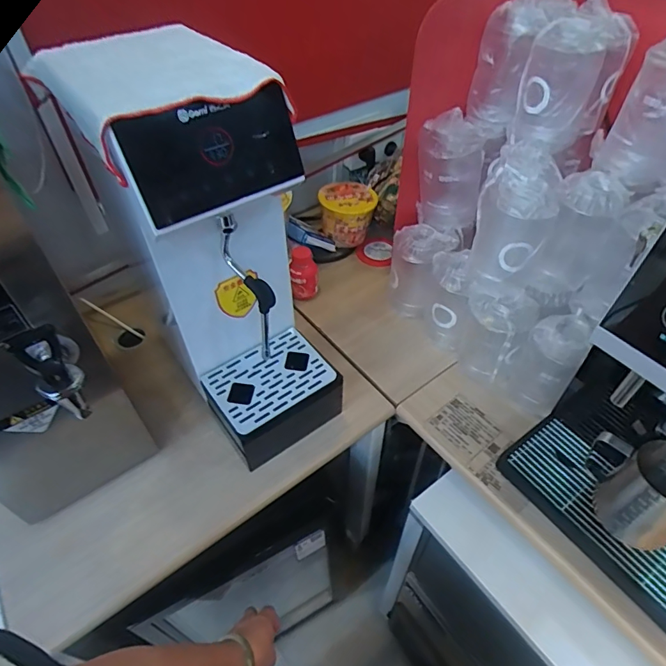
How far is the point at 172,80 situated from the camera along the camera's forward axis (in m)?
0.524

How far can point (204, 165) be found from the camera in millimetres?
446

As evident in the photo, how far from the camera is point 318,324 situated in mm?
903

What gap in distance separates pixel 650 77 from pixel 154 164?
64.6 centimetres

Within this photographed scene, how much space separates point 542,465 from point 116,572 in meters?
0.598

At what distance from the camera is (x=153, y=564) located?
61.4 cm

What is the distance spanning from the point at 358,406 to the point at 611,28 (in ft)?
2.322

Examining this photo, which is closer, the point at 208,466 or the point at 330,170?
the point at 208,466

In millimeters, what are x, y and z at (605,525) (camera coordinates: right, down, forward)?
(343, 242, 568)

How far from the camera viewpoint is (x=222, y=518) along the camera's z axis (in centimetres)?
65.4

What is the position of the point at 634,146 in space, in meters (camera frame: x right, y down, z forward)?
(0.434, -0.269, 0.651)

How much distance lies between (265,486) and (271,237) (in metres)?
0.368

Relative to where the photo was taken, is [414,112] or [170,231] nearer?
[170,231]

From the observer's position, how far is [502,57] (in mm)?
744

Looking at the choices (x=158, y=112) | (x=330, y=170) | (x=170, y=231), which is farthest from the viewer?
(x=330, y=170)

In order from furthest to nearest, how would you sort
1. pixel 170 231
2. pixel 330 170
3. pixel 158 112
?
1. pixel 330 170
2. pixel 170 231
3. pixel 158 112

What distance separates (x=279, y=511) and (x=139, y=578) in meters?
0.287

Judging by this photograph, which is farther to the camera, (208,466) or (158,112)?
(208,466)

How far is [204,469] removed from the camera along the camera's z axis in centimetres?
70.6

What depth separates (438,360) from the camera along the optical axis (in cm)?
83.4

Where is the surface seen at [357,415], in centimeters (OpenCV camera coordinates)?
(4.1, 13.9, 76.0)

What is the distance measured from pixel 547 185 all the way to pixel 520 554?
21.14 inches

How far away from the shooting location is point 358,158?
115.4cm
